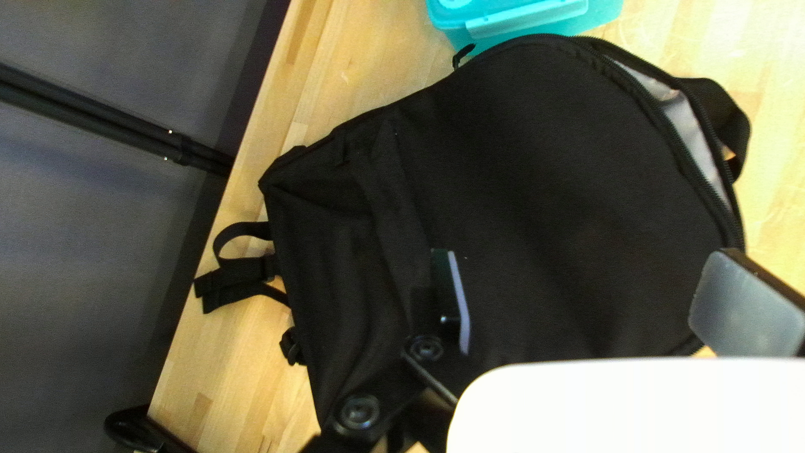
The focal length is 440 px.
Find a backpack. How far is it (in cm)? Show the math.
Position in the image: (501, 217)
Edge pixels: (293, 317), (747, 139)
Apparent size = √((747 − 293)² + (317 − 139)²) = 488 px
True size ≈ 42.8 cm
Distance = focal length × true size ÷ apparent size = 440 × 42.8 ÷ 488 = 38.6 cm
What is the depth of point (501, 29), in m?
0.422
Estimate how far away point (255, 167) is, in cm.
58.5
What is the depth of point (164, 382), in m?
0.599
